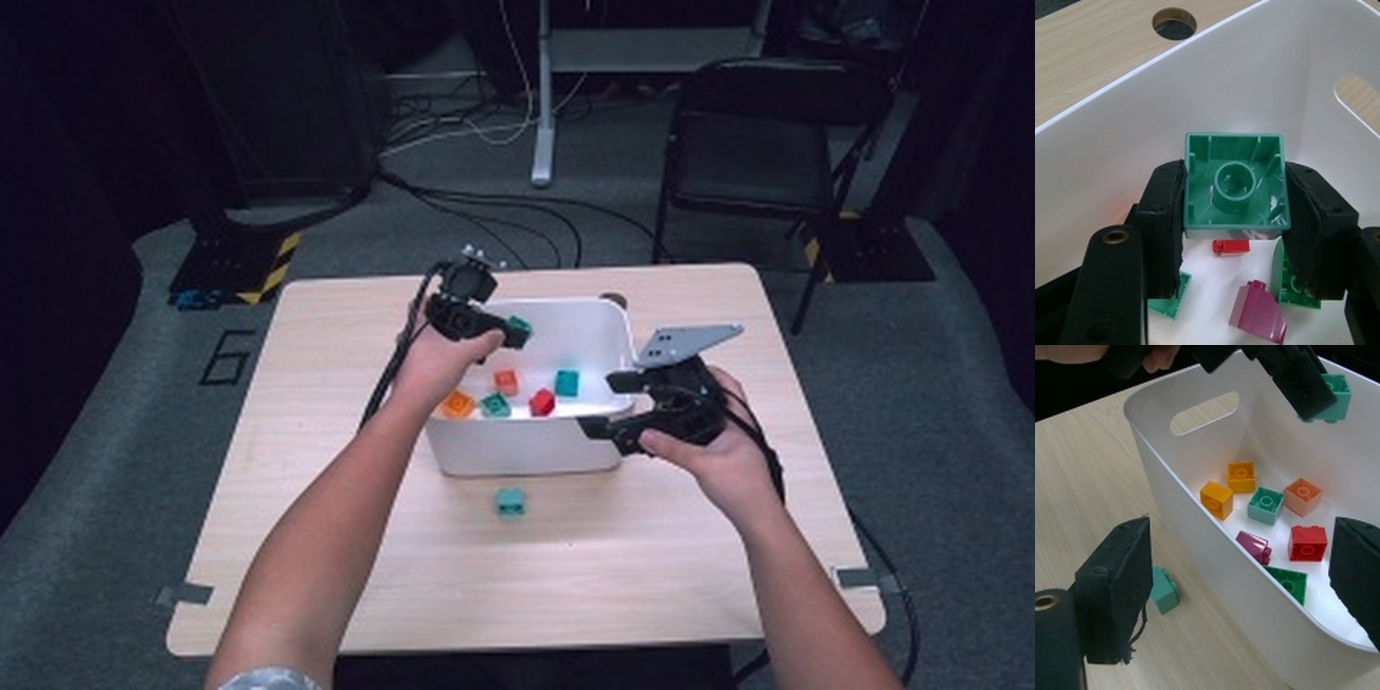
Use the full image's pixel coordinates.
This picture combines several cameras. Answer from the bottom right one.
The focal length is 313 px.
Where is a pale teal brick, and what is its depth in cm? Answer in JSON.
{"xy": [1265, 503], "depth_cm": 34.5}
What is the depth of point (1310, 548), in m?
0.30
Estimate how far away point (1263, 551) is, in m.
0.29
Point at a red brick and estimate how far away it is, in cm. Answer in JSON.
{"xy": [1307, 542], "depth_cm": 28.9}
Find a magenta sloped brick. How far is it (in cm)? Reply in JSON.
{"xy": [1254, 545], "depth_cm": 29.0}
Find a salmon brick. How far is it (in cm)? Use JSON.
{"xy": [1303, 496], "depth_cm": 33.7}
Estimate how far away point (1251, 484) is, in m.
0.36
